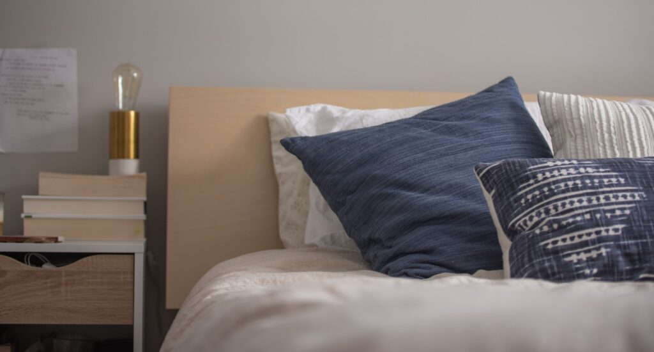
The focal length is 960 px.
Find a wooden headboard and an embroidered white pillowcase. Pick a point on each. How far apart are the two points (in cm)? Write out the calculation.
Wooden headboard: pixel (238, 172), depth ≈ 216.9 cm
Embroidered white pillowcase: pixel (297, 185), depth ≈ 206.8 cm
Difference in the image plane ≈ 14.0 cm
Depth difference = 216.9 − 206.8 = 10.1 cm
Distance = √(difference in the image plane² + depth difference²) = √(14.0² + 10.1²) = 17.3 cm
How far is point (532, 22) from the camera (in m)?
2.406
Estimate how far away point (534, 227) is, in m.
1.512
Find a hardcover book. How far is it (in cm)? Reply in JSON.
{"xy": [91, 185], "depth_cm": 210.7}
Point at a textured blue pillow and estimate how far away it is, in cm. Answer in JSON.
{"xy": [423, 182], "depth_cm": 173.1}
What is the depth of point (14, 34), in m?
2.268
